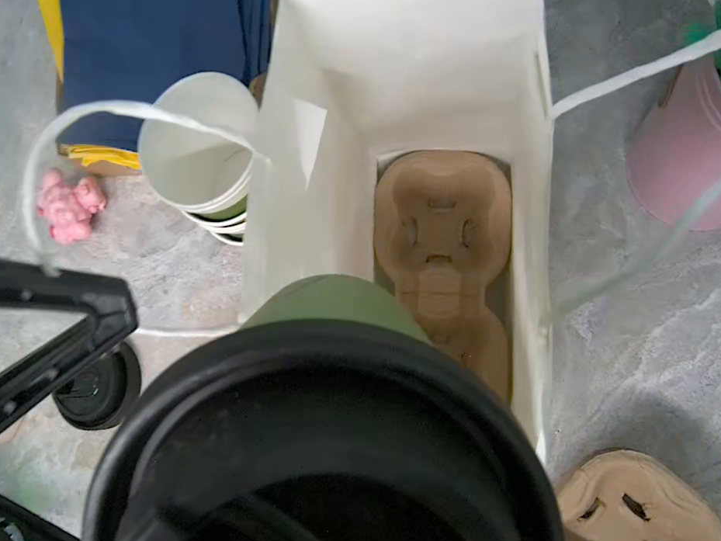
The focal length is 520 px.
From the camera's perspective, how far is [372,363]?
0.083 meters

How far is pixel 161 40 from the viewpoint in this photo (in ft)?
1.653

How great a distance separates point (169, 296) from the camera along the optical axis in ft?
1.694

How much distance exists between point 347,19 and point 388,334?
0.210m

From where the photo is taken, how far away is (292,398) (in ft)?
0.264

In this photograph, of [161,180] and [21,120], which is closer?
[161,180]

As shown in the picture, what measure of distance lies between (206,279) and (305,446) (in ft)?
1.520

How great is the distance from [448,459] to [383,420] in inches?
0.43

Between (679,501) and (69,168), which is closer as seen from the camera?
(679,501)

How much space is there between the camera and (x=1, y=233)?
1.865ft

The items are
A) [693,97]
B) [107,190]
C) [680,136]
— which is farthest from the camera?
[107,190]

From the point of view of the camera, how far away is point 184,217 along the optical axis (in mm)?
527

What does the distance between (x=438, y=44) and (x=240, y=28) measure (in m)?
0.259

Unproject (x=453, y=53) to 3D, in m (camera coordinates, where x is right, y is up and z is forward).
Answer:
(0.046, 0.103, 0.281)

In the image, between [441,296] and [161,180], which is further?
[441,296]

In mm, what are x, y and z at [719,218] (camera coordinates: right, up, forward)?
(263, 34, 412)

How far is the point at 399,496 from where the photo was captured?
0.075 meters

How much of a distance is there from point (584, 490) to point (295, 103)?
0.301 metres

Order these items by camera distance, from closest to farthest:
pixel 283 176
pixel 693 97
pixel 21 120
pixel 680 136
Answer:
1. pixel 283 176
2. pixel 693 97
3. pixel 680 136
4. pixel 21 120

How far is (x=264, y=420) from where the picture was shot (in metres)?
0.077

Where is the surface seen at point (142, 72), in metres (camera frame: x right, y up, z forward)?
(-0.212, 0.178, 0.506)

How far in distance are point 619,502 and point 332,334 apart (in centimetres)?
39.3

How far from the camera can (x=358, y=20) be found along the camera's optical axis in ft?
0.850
